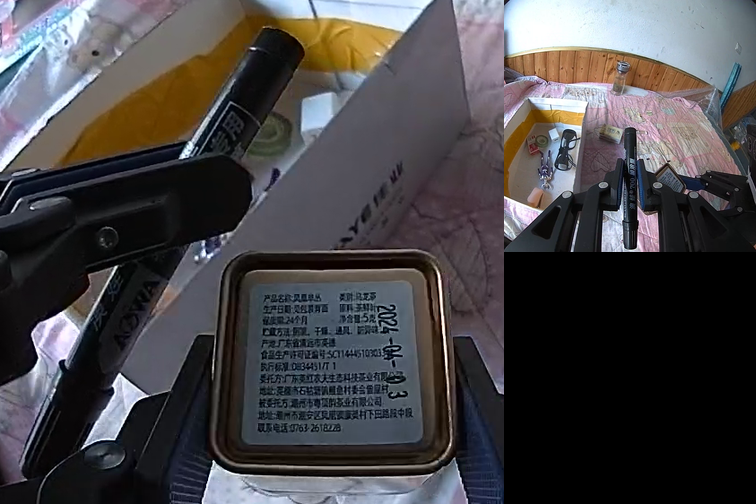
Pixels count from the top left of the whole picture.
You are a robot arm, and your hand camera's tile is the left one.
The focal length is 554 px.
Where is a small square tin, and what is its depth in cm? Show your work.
Pixel: (332, 362)
Opposite edges: (212, 363), (453, 363)
Apparent size = 453 - 212 = 241 px
Actual size ≈ 4.7 cm
Distance from the camera = focal length × actual size / apparent size = 554 × 4.7 / 241 = 10.8 cm
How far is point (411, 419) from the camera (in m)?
0.097
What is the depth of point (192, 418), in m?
0.091
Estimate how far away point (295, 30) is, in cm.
47.2
